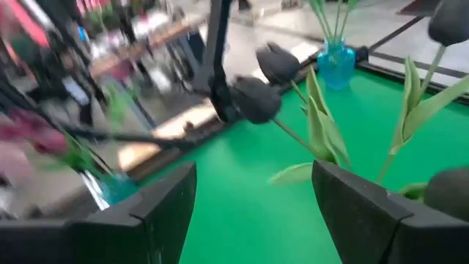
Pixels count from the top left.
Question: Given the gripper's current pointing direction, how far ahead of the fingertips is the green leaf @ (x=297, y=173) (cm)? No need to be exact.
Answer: About 8 cm

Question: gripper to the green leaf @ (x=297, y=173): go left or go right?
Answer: Right

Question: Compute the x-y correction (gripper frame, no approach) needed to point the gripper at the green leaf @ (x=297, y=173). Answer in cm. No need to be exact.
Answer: 4 cm to the right, 5 cm down

